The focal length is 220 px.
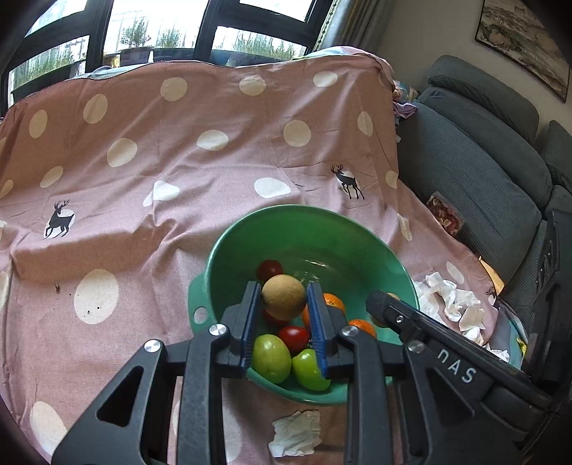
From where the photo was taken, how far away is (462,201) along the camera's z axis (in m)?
0.48

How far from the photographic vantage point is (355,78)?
0.47 metres

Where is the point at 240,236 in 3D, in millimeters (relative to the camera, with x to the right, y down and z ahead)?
(-46, 2, 212)

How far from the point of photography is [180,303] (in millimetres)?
183

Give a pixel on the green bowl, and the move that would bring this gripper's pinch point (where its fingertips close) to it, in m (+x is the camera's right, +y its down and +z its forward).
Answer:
[322,229], offset (0.044, -0.041, 0.138)

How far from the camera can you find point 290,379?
0.17m

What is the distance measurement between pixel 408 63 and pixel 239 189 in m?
1.21

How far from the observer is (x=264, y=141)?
18.65 inches

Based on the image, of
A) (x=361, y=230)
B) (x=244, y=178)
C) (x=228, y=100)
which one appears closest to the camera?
(x=361, y=230)

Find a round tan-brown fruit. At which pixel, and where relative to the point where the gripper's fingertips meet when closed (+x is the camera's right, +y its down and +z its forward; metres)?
(283,297), offset (-0.001, 0.000, -0.014)

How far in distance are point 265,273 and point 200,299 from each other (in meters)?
0.11

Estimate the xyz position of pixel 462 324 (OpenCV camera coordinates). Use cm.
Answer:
(31.3, 16.0, 27.1)

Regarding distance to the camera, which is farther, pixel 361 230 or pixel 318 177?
pixel 318 177

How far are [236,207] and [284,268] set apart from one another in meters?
0.13

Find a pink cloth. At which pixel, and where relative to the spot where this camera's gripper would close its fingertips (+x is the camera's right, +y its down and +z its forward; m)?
(143, 179), offset (-0.255, -0.132, 0.192)

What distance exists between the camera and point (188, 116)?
408 mm

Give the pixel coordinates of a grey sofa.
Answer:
(483, 150)

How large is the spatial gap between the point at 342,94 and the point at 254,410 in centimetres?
64.2

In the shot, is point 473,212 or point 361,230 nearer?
point 361,230

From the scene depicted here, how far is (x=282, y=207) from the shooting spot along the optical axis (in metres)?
0.24

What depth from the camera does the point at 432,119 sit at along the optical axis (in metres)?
0.59
